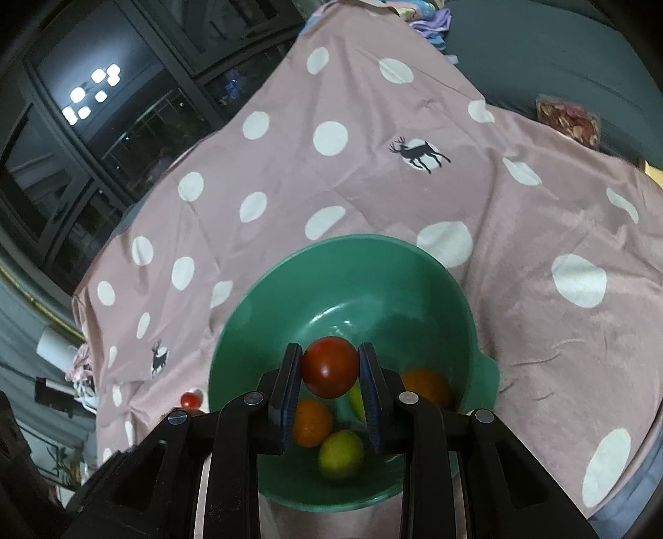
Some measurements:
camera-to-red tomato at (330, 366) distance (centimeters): 10.6
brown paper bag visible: no
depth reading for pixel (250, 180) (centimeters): 46.8
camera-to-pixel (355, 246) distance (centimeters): 21.0
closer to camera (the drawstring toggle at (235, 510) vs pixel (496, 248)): no drawstring toggle visible
